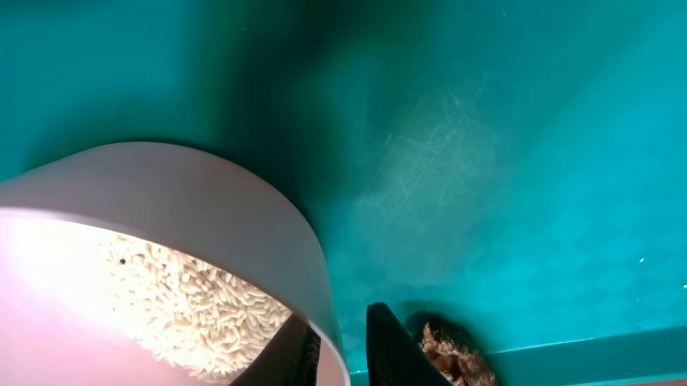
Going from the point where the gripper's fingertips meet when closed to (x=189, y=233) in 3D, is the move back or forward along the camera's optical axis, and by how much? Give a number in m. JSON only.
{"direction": "back", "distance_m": 0.027}

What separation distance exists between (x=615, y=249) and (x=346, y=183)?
0.099 m

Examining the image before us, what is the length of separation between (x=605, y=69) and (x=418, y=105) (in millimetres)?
46

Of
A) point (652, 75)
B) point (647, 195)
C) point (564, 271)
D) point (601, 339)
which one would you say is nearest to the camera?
point (652, 75)

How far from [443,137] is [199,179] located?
66 millimetres

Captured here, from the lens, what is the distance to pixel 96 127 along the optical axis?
4.01 inches

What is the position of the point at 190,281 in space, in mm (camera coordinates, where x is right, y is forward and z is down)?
(-51, 116, 29)

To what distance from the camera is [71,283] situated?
122 millimetres

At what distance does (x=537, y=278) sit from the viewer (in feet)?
0.440

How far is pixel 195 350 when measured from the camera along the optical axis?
0.428 ft

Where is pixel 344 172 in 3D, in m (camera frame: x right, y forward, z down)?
(0.000, 0.107, -0.007)

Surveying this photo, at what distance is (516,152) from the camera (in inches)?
3.97

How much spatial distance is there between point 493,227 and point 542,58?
57mm

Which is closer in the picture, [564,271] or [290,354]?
[290,354]

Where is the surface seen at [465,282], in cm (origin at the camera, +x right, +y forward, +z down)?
(4.7, 13.7, 3.5)

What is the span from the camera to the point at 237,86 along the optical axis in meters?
0.092

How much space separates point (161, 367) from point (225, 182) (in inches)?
3.84

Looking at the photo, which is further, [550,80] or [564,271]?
[564,271]

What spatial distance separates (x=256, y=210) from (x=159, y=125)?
4.1cm

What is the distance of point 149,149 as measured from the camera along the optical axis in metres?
0.096

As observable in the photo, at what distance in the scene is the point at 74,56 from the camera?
8.9cm

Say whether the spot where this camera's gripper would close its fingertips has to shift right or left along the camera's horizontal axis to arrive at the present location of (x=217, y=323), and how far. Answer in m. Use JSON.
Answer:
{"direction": "left", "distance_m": 0.044}

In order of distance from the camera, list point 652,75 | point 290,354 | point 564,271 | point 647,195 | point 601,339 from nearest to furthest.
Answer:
point 290,354
point 652,75
point 647,195
point 564,271
point 601,339

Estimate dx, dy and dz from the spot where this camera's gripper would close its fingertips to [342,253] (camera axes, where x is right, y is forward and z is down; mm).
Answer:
(0, 34, -12)

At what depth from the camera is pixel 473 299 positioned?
14.3cm

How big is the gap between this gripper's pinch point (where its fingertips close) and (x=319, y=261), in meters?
0.017

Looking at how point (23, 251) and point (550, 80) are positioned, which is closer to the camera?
point (550, 80)
